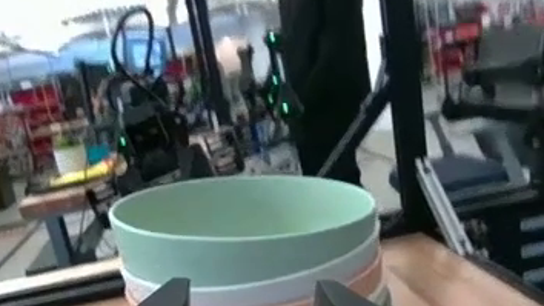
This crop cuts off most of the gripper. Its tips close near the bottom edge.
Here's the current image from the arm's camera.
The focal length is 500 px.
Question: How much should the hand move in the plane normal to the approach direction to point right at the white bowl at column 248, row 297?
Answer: 0.4 centimetres right, then 5.6 centimetres down.

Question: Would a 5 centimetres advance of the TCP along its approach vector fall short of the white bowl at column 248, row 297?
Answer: Yes.

